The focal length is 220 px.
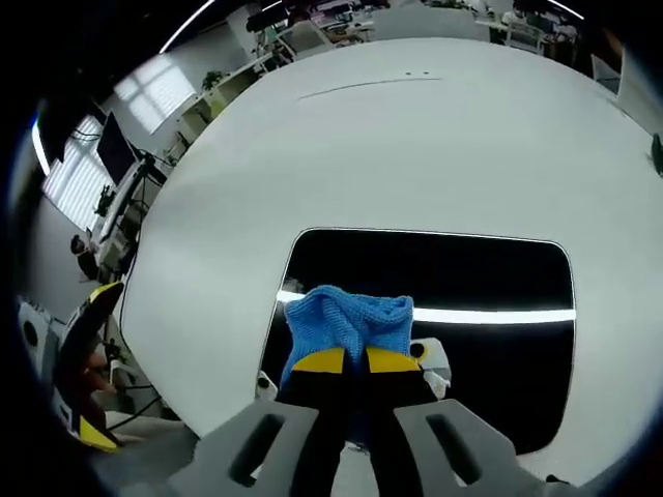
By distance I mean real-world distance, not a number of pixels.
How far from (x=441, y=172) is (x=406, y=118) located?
110mm

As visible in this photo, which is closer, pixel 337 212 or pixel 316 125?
pixel 337 212

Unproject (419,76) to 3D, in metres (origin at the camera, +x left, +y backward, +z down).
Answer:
(-0.141, -0.290, -0.330)

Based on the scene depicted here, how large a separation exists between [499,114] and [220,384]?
45.3cm

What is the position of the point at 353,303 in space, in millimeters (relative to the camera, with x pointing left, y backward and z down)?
(-5, -108, 26)

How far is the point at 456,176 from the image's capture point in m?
0.17

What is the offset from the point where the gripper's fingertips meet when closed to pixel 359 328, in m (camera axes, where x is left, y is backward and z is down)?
(0.003, 0.022, -0.016)

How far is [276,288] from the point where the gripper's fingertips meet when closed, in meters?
0.09

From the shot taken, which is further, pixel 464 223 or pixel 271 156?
pixel 271 156

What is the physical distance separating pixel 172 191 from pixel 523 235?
2.063 feet

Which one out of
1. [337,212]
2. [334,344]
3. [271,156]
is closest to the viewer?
[334,344]

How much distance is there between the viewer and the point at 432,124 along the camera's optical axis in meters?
0.21

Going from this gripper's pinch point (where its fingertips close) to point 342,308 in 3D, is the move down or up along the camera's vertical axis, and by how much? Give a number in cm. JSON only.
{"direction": "up", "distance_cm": 2.7}

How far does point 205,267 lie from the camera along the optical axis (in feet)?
0.72

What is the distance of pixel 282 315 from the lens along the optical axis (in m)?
0.16

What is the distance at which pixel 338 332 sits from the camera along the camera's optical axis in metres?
0.11

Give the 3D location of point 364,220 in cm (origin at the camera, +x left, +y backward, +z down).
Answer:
(-1.7, -17.9, -2.7)

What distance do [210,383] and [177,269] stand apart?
0.17 metres

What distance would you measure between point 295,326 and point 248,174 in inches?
9.55

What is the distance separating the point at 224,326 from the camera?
17.5 cm

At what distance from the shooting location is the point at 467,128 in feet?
0.64

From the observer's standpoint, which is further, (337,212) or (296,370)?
(337,212)

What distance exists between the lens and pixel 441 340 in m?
0.12

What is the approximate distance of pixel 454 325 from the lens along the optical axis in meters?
0.12

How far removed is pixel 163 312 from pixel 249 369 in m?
0.19

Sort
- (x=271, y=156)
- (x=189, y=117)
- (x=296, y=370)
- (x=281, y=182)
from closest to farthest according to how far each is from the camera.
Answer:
(x=296, y=370)
(x=281, y=182)
(x=271, y=156)
(x=189, y=117)

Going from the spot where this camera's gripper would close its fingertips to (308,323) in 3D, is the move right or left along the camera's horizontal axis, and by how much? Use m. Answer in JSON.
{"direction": "left", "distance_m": 0.032}
